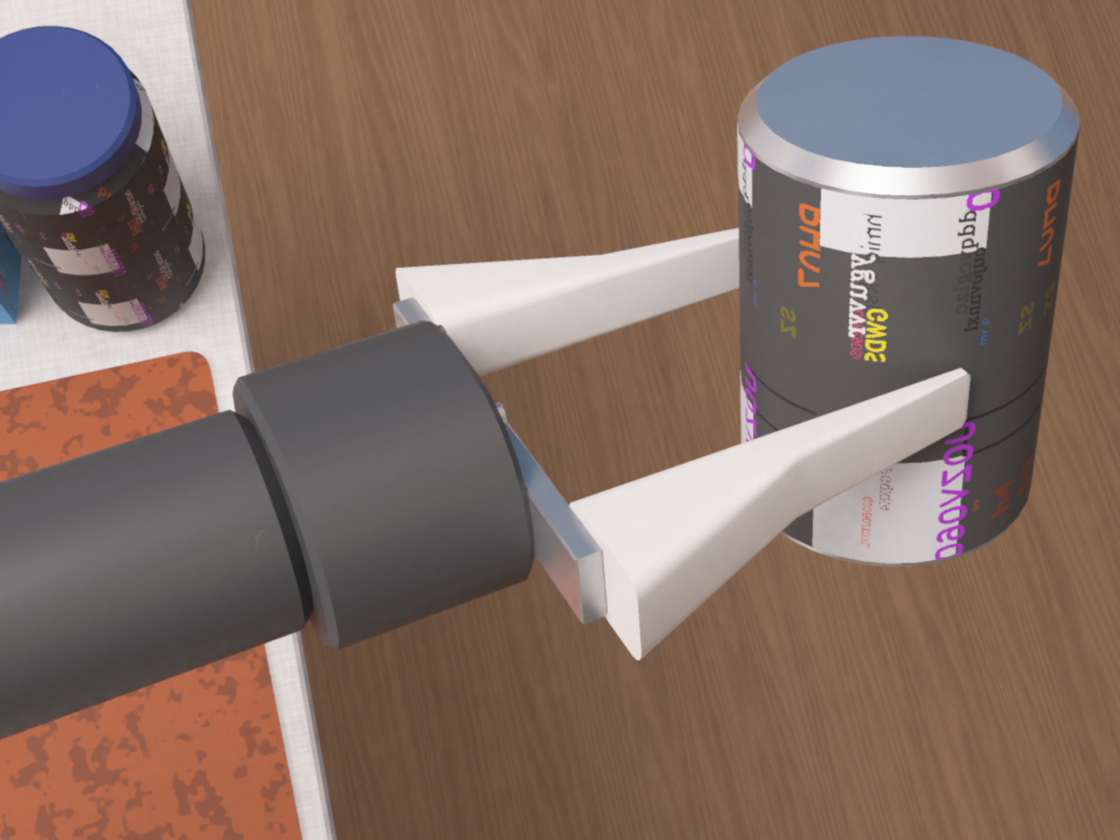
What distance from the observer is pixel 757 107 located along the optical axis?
0.340m

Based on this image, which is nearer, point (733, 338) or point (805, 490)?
point (805, 490)

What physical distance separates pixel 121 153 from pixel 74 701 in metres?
0.338

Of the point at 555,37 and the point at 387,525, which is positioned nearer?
the point at 387,525

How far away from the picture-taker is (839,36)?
175.8cm

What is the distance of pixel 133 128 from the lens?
1.942 feet

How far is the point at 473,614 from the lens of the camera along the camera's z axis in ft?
5.007

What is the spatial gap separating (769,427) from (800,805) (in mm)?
1188

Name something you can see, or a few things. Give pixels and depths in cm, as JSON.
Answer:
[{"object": "can", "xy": [904, 273], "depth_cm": 32.3}]

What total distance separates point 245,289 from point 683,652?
1.951ft

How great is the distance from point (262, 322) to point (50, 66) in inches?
40.40

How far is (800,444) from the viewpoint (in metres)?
0.317

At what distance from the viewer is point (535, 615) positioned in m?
1.529

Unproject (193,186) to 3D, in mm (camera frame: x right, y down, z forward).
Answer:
(-178, -113, 744)

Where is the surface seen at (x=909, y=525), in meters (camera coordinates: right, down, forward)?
(0.083, 0.025, 0.365)

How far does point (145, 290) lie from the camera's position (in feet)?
2.233

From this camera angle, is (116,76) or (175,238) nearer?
(116,76)

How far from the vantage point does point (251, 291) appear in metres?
1.623
